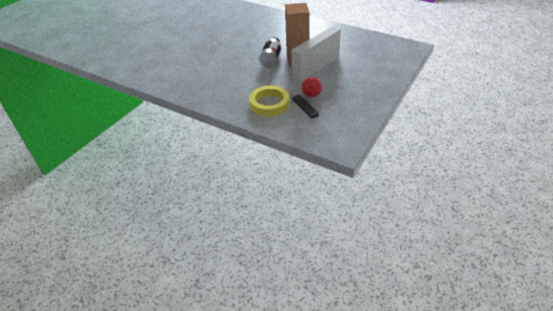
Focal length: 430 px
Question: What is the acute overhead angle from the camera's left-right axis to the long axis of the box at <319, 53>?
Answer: 47°

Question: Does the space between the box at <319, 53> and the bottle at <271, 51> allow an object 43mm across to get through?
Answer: yes

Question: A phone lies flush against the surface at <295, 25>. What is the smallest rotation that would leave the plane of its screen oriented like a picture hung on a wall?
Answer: 0°

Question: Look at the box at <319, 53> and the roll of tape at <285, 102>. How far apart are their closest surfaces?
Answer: 79mm

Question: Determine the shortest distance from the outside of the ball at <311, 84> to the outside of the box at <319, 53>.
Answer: 42mm

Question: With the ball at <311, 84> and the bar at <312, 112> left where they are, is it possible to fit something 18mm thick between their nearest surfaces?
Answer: no

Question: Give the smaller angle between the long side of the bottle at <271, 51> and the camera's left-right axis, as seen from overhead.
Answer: 78°

